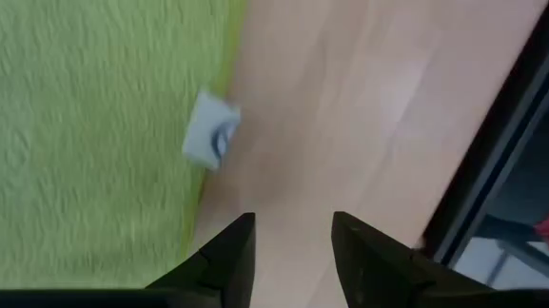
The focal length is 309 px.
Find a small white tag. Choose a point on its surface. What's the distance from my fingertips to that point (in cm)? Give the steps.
Where the fingertips would meet: pixel (290, 227), depth ~ 11.0 cm
Small white tag: pixel (212, 143), depth ~ 10.6 cm
Ahead = object depth - fingertip depth = 10.6 - 11.0 = -0.4 cm
Right of the fingertips ~ -2.7 cm
Down from the fingertips ~ -3.0 cm
Straight-line distance = sqrt(ahead**2 + right**2 + down**2) = sqrt((-0.4)**2 + (-2.7)**2 + (-3.0)**2) = 4.1 cm
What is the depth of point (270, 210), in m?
0.12
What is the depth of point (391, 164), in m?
0.14
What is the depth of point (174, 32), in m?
0.09
